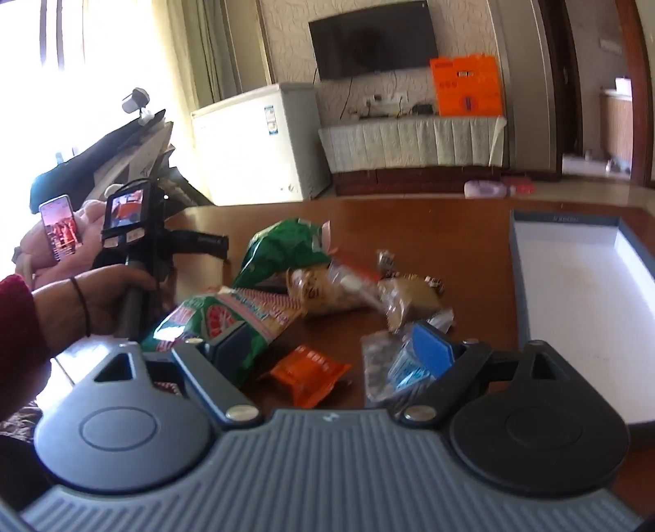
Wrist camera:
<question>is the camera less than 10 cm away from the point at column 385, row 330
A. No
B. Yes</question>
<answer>A. No</answer>
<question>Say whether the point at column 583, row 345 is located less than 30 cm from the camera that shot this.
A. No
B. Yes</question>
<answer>B. Yes</answer>
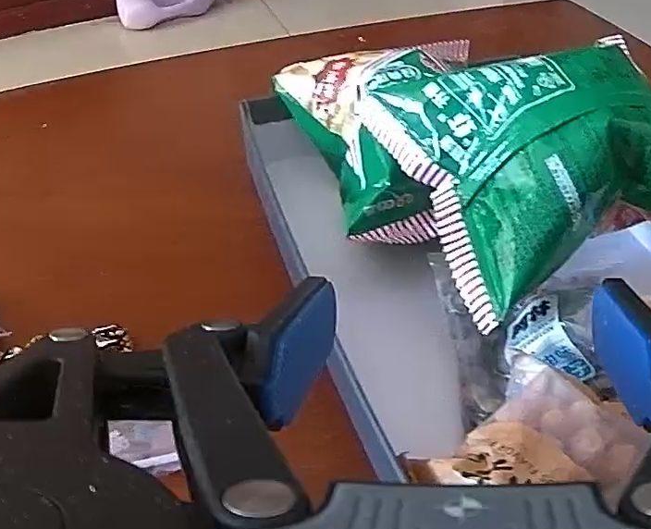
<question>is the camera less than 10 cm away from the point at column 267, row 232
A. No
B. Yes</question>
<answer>A. No</answer>
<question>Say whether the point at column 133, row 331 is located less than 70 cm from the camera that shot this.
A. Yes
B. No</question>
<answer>A. Yes</answer>
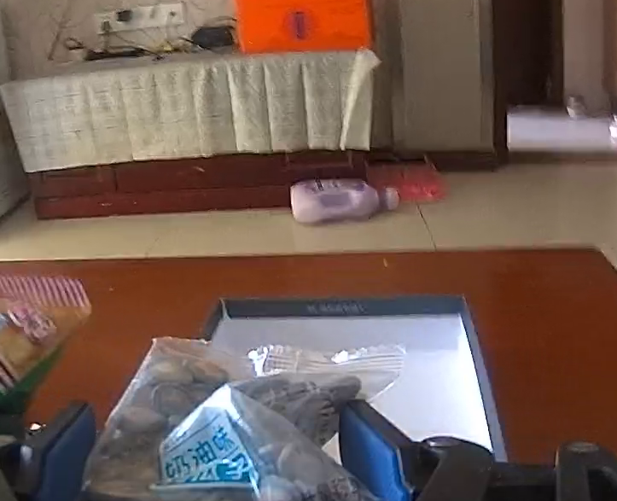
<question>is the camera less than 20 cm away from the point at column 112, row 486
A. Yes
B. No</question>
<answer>A. Yes</answer>
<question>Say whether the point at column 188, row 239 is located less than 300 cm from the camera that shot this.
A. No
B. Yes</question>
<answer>B. Yes</answer>
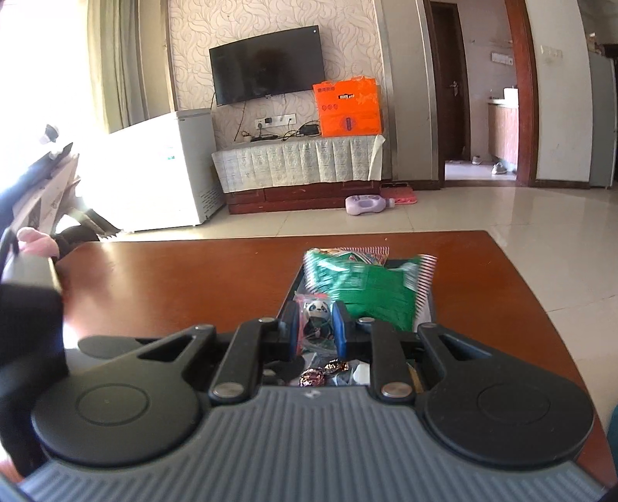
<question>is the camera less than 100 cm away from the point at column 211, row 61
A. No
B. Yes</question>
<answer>A. No</answer>
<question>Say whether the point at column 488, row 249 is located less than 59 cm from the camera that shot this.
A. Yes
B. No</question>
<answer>A. Yes</answer>
